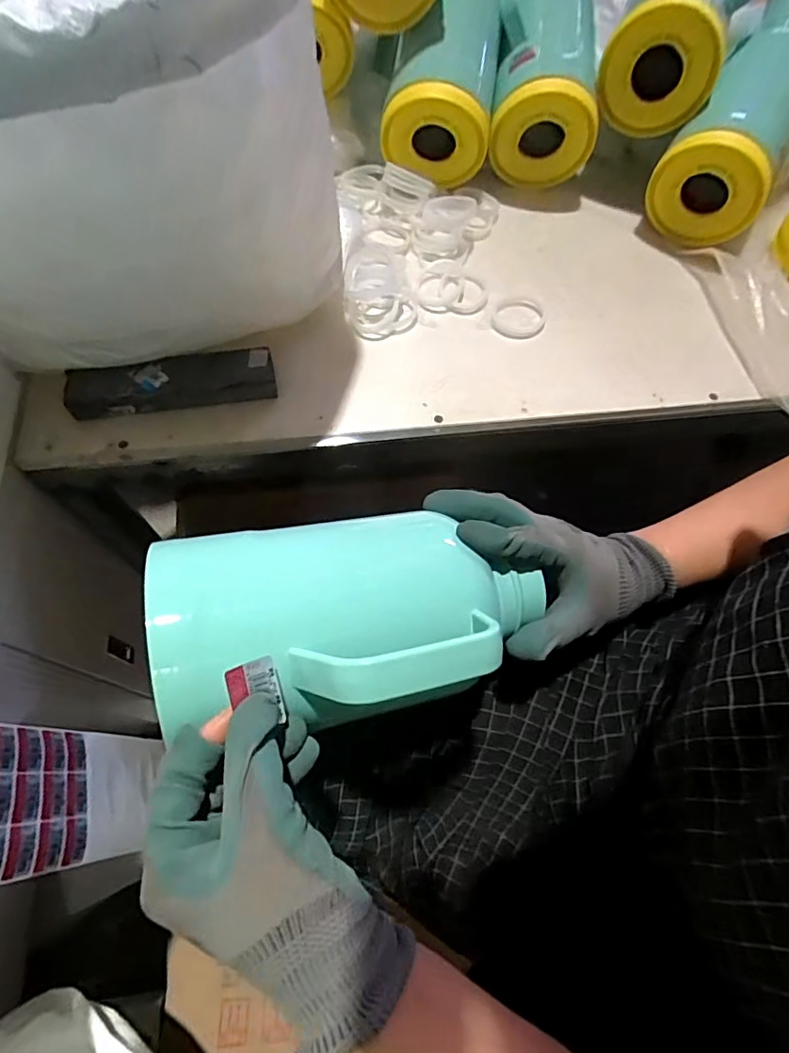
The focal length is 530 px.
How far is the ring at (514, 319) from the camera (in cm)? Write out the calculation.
Edges: (490, 319), (544, 319)
True size ≈ 6.6 cm
Apparent size = 544 - 490 = 54 px
Depth = focal length * true size / apparent size = 530 * 6.6 / 54 = 64.8 cm
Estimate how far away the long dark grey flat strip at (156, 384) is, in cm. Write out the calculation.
Edges: (62, 397), (274, 372)
True size ≈ 22.0 cm
Apparent size = sqrt((274 - 62)^2 + (397 - 372)^2) = 213 px
Depth = focal length * true size / apparent size = 530 * 22.0 / 213 = 54.7 cm
